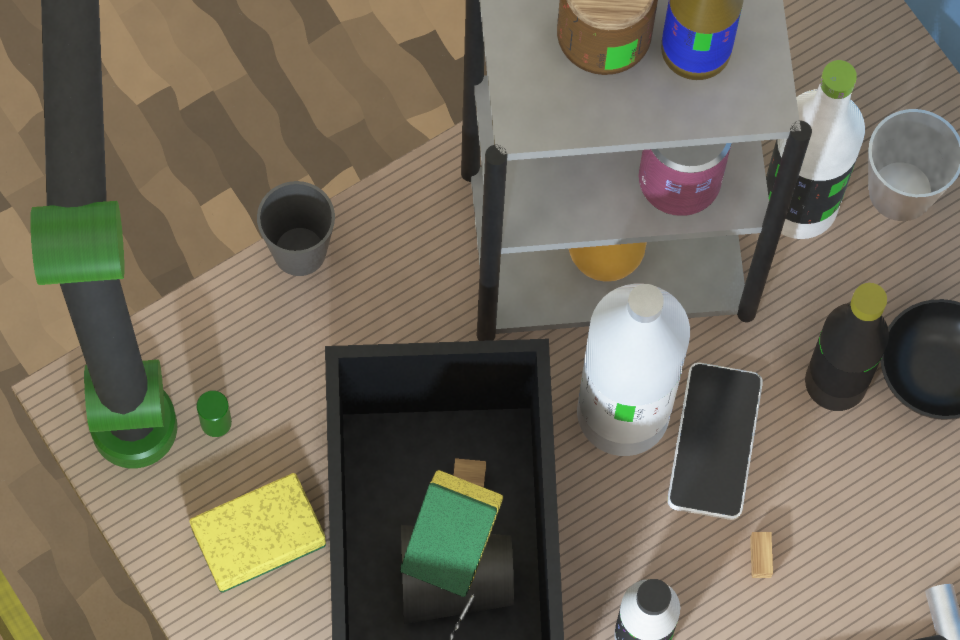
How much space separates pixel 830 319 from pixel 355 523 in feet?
1.57

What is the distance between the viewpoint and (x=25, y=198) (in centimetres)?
379.5

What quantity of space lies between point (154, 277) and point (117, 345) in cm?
121.4

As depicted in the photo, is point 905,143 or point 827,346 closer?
point 827,346

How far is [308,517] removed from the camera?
278.5 centimetres

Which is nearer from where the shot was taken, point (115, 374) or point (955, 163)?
point (115, 374)

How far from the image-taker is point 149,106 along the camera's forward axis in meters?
3.84

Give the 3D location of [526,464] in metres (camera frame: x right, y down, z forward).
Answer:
(0.044, 0.136, 2.835)

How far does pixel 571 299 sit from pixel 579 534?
0.23m

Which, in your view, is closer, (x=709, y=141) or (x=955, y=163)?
(x=709, y=141)

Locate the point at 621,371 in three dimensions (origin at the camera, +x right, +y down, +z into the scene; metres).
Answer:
(0.123, 0.045, 2.621)

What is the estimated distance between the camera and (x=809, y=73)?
2.98m

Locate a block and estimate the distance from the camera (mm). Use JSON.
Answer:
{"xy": [761, 555], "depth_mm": 2794}

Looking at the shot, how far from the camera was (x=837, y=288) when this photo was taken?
2901mm

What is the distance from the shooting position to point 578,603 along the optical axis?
9.167 feet

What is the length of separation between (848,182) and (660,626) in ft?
1.72

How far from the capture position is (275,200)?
284.4 cm

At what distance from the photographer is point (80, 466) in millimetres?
2830

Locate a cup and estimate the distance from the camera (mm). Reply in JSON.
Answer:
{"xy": [296, 226], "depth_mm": 2905}
